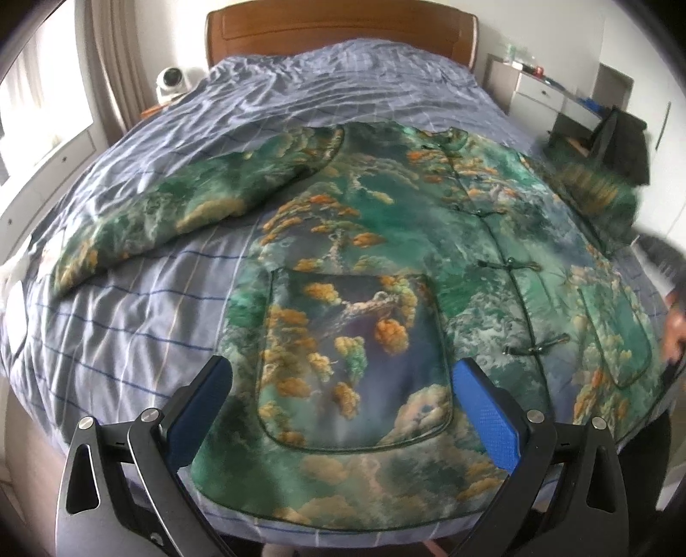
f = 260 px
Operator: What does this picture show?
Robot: A green patterned jacket is spread out on a bed with a checked bluish-grey cover, seen between the two jaws of a gripper in a bedroom.
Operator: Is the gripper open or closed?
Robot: The gripper is open.
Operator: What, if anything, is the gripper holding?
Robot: Nothing.
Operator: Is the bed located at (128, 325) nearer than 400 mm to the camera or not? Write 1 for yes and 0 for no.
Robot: 1
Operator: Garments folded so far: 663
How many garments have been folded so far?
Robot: 663 garments
